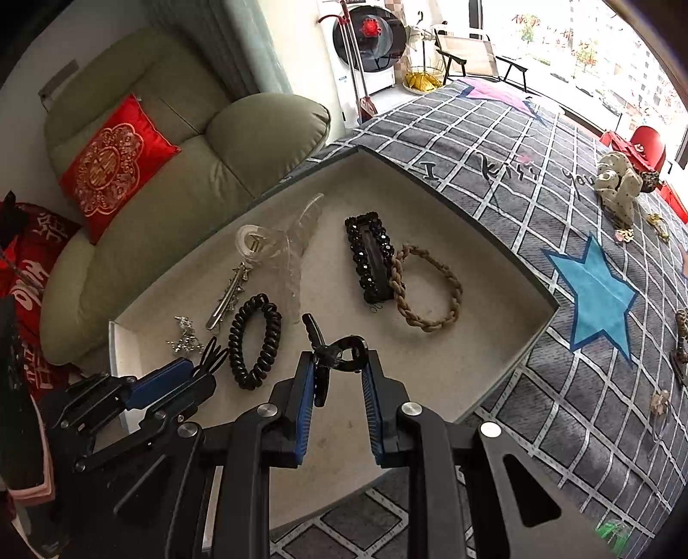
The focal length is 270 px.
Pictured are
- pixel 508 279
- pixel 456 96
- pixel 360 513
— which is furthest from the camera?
pixel 456 96

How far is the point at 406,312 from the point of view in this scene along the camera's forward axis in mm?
156

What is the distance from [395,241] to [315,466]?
0.165 meters

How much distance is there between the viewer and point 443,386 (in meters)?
0.142

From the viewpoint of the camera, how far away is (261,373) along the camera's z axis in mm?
156

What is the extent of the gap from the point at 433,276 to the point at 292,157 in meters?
0.408

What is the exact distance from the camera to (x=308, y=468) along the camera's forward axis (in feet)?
0.440

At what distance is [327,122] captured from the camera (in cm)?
46.3

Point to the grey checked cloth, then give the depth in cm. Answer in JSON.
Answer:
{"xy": [538, 430], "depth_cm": 11.7}

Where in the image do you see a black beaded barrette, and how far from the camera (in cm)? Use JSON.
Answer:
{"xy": [372, 258], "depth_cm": 18.2}

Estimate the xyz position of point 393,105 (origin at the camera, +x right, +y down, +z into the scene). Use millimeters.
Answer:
(364, -1200, 1350)

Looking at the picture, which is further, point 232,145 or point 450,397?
point 232,145

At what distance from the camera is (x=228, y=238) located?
0.208 metres

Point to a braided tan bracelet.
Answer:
(426,288)

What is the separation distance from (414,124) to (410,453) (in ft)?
1.130

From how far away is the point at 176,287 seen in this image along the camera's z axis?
0.206 metres

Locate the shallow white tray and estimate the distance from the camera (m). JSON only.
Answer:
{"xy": [495, 357], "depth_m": 0.142}

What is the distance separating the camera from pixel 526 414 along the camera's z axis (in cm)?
12.4

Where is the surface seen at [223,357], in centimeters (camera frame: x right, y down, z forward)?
(-8.1, 4.6, 17.4)

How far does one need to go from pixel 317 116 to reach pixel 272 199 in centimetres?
36.8

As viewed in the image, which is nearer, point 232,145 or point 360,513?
point 360,513
